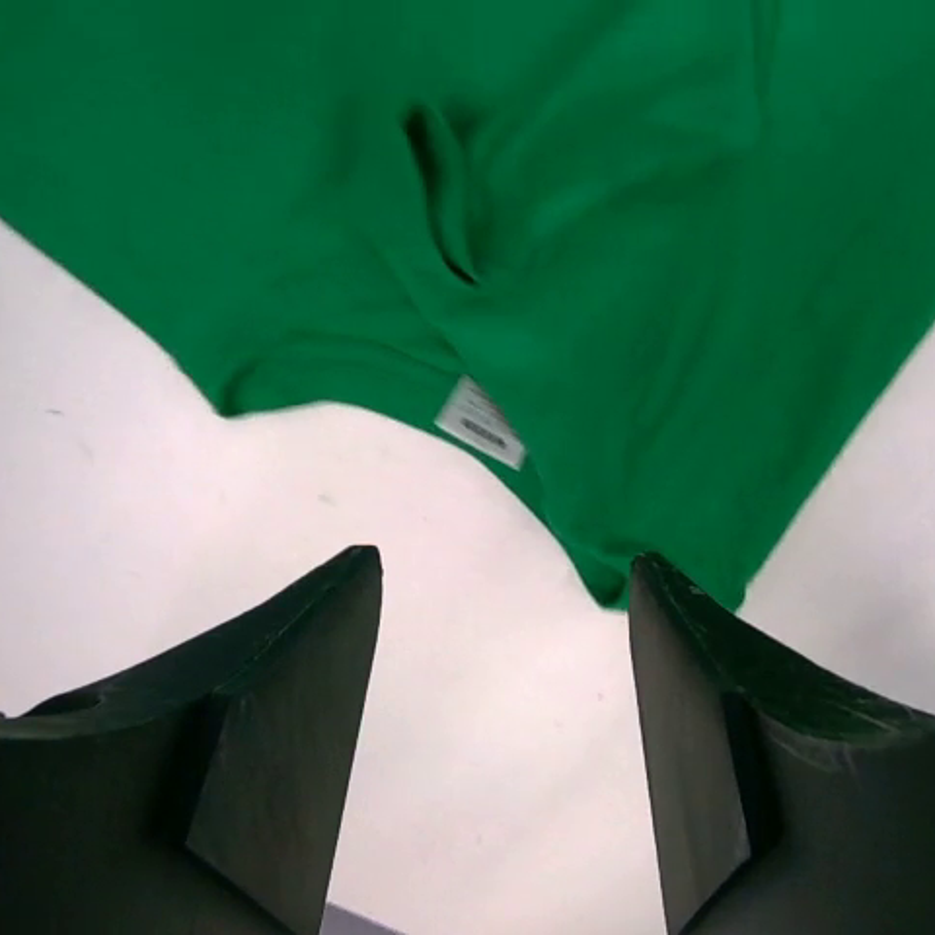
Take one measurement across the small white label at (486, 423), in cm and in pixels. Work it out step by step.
True size ≈ 3.5 cm
Edges: (446, 398), (525, 447)
Size in the image = √((525 - 446)² + (447 - 398)²) = 93 px
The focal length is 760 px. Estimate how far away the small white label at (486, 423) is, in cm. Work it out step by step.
Distance = focal length × true size / size in the image = 760 × 3.5 / 93 = 28.6 cm
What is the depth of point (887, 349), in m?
0.267
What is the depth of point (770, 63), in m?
0.229
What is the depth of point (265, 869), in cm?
9.0
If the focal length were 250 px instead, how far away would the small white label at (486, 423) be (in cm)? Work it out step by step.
Distance = focal length × true size / size in the image = 250 × 3.5 / 93 = 9.4 cm
